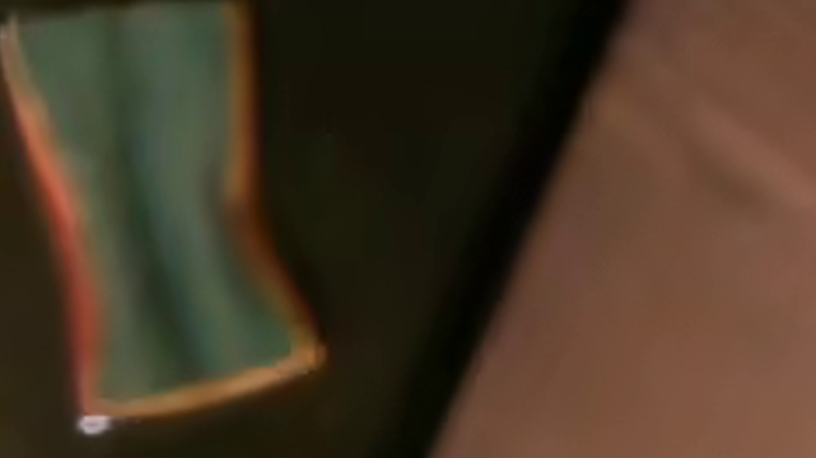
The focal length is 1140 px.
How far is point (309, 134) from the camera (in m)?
0.29
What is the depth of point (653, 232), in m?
0.31
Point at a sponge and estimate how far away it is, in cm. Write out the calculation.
Position in the image: (155, 204)
Opposite edges: (117, 9), (201, 403)
Apparent size = √((201 − 117)² + (403 − 9)²) = 403 px
Actual size ≈ 8.9 cm
Depth = focal length × actual size / apparent size = 1140 × 8.9 / 403 = 25.2 cm
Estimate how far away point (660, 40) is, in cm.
30.6
